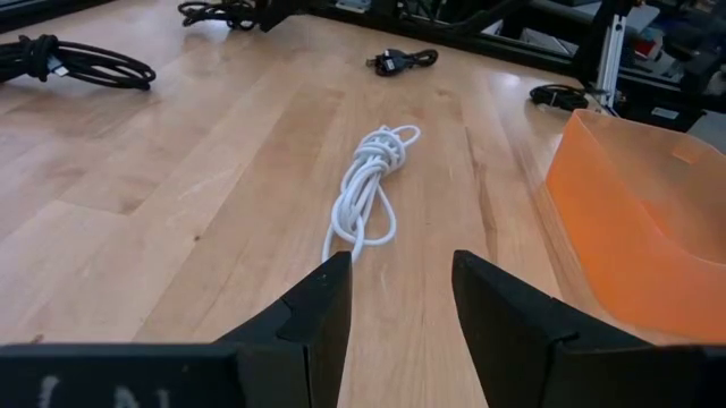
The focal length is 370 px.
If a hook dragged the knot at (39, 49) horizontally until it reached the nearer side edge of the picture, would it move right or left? left
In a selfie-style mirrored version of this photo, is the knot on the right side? yes
